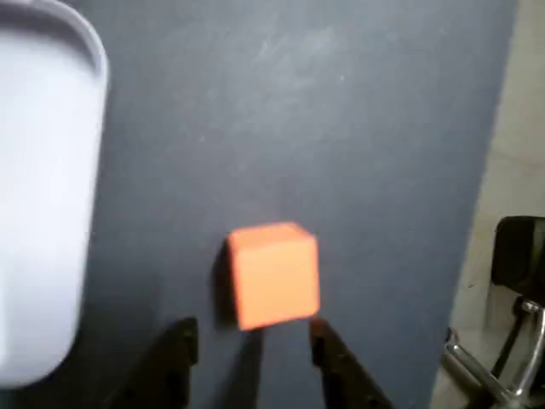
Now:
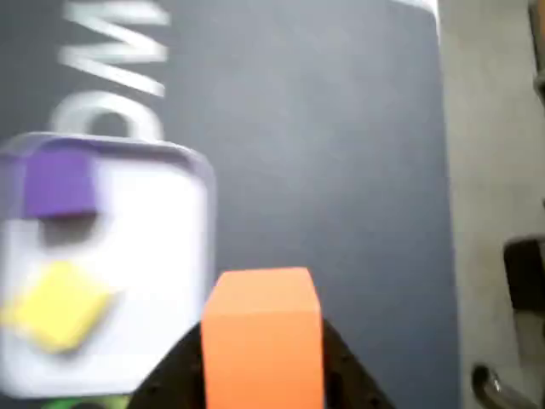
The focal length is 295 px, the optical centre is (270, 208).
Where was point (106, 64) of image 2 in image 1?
out of view
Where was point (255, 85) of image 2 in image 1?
out of view
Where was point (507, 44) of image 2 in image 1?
out of view
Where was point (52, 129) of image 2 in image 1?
out of view
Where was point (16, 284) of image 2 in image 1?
out of view
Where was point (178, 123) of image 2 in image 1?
out of view
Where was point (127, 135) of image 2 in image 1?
out of view
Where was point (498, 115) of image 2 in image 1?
out of view
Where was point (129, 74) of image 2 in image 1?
out of view
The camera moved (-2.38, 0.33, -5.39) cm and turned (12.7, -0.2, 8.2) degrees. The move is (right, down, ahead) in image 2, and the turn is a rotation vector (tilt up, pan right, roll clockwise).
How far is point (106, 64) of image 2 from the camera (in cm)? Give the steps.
In image 1: out of view, so can't triangulate
Estimated depth ≈ 12.8 cm
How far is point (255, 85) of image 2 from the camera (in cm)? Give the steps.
In image 1: out of view, so can't triangulate
Estimated depth ≈ 14.8 cm
